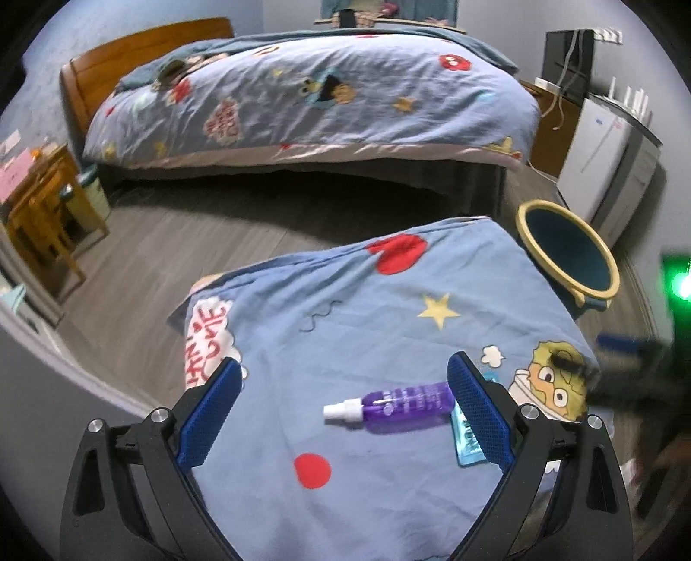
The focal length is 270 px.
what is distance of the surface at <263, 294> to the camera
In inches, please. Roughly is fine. about 12 in
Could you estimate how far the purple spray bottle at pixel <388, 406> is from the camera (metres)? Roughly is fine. about 0.22 m
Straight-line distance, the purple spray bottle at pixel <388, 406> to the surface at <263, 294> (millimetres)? about 195 mm
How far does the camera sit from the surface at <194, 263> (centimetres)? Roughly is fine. about 69 cm
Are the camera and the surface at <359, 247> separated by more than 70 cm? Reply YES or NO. NO
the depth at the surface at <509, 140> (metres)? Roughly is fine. about 0.37 m
